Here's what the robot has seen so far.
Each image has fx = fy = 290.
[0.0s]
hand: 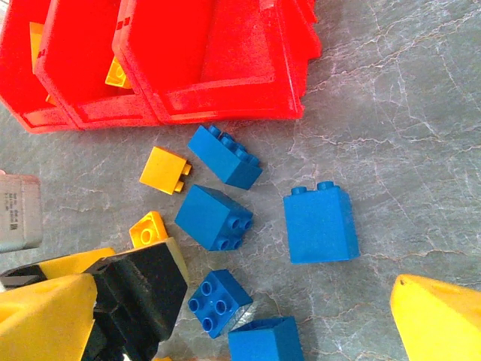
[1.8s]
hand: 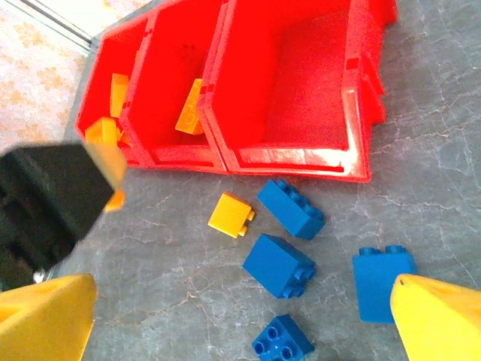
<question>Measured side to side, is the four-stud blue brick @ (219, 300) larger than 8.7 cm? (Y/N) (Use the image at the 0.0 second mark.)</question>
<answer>N.</answer>
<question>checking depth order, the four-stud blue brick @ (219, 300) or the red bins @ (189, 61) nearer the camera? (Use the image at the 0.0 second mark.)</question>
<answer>The four-stud blue brick.</answer>
